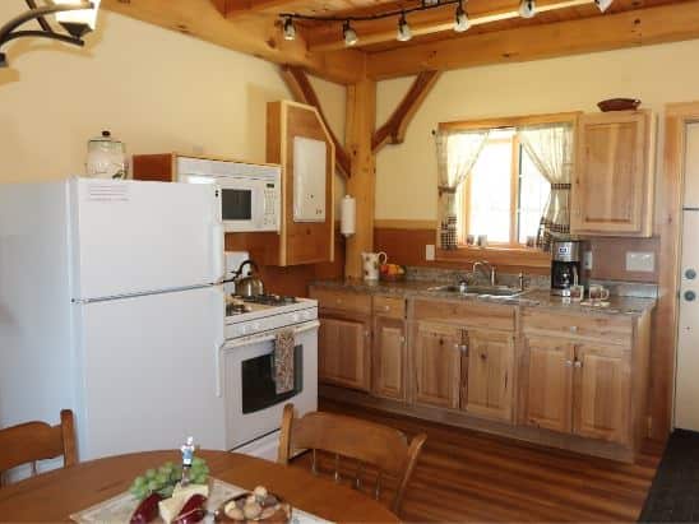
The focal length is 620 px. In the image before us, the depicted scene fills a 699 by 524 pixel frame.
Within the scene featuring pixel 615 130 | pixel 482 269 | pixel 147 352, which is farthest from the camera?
pixel 482 269

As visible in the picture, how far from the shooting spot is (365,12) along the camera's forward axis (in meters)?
4.14

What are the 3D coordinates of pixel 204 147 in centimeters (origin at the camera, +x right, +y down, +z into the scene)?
(-92, -73, 391)

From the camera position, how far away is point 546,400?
379 centimetres

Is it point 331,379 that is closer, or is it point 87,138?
point 87,138

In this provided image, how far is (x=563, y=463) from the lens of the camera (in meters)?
3.61

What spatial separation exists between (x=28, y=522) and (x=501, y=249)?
12.3 ft

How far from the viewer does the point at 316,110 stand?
178 inches

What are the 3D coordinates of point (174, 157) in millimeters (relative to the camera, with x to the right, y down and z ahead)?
(-937, -559, 3304)

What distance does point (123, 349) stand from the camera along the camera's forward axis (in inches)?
102

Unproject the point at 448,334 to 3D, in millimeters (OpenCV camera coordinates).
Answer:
(662, 486, 4131)

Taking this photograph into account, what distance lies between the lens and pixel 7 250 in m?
2.69

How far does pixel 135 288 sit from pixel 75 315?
0.92 ft

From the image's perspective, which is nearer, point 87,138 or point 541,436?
point 87,138

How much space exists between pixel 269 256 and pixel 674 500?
2734 millimetres

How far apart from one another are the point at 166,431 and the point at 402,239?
2768 millimetres

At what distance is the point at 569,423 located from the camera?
3719 millimetres

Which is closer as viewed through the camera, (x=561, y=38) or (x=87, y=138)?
(x=87, y=138)

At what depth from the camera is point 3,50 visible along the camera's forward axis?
2855mm

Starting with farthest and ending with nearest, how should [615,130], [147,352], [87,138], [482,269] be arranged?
[482,269]
[615,130]
[87,138]
[147,352]

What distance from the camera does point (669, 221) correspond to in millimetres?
3919

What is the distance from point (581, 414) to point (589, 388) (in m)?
0.18

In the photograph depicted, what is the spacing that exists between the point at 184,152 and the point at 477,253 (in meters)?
2.26
